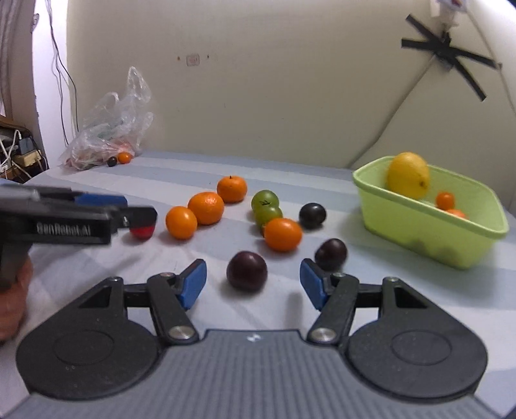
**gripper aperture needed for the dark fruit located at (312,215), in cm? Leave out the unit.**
2.9

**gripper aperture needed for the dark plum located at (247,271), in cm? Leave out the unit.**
3.0

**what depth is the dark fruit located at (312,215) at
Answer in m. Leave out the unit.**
0.230

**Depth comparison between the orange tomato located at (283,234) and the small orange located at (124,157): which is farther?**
small orange

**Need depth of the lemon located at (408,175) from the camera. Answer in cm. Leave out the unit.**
24.6

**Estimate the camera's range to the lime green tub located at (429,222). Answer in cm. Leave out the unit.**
15.9

